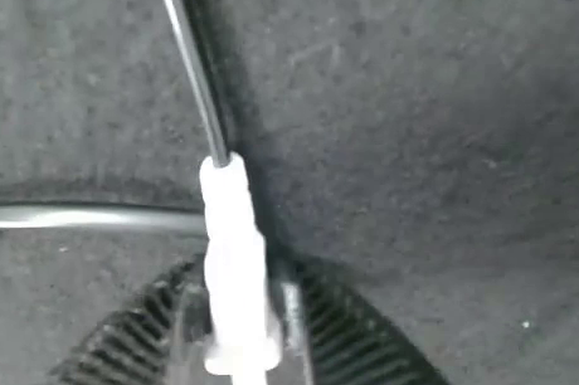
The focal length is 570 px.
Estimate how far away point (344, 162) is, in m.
0.10
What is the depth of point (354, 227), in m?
0.11
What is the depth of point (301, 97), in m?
0.10
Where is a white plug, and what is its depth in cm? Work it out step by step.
Pixel: (246, 346)
Endpoints: (205, 282), (266, 281)
Apparent span = √((266 - 205)² + (282 - 281)²) = 61 px
Physical span ≈ 1.2 cm
Depth = focal length · physical span / apparent span = 570 · 1.2 / 61 = 11.2 cm
